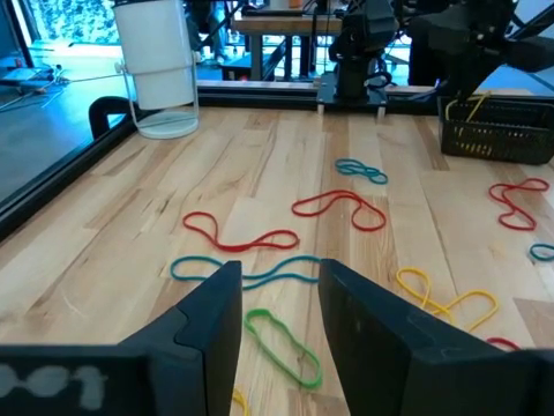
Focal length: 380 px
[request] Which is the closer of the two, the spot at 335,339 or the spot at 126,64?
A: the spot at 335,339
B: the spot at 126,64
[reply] A
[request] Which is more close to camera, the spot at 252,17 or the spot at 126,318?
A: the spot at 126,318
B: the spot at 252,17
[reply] A
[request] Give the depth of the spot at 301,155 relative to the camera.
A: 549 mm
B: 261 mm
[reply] A
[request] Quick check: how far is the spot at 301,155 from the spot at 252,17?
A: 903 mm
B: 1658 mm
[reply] B
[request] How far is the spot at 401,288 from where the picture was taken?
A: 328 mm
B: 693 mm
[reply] A
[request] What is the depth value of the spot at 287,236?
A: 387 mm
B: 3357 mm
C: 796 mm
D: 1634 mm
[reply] A
